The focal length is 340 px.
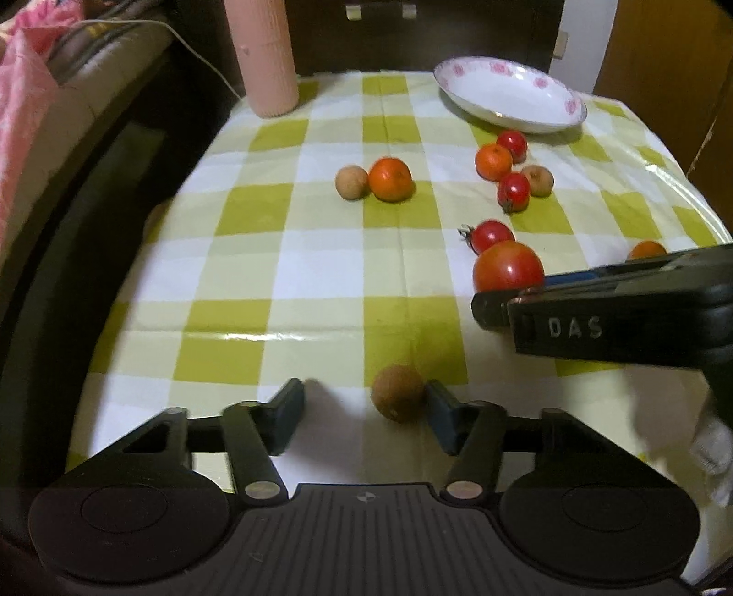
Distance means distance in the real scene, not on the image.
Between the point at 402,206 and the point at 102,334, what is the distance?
0.248 metres

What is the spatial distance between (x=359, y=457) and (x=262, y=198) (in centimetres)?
20.7

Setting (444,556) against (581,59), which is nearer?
(444,556)

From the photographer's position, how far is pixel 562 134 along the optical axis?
0.310 metres

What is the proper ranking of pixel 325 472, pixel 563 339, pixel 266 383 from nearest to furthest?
1. pixel 563 339
2. pixel 325 472
3. pixel 266 383

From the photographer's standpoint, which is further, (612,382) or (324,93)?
(324,93)

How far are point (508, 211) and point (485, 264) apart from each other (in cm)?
8.9

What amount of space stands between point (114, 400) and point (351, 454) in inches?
6.08

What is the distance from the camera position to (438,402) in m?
0.125

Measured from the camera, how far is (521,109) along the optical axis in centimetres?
32.5

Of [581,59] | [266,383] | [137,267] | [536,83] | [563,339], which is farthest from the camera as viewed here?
[581,59]

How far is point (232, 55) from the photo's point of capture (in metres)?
0.359

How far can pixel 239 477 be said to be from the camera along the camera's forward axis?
0.065m

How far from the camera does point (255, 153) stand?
0.294 metres

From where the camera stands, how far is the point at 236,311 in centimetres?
20.4

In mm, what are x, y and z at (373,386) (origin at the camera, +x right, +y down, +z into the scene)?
(4, 37, 168)

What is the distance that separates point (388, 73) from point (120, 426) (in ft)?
1.601

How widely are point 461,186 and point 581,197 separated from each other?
12.0 centimetres

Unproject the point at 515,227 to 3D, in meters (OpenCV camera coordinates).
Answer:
(0.115, -0.064, 0.240)

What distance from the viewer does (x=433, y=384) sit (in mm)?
143

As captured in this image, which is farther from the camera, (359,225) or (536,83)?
(536,83)

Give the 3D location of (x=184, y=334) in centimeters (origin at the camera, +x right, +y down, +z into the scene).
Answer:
(-11.5, 1.5, 19.5)

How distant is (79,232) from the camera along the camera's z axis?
199 mm
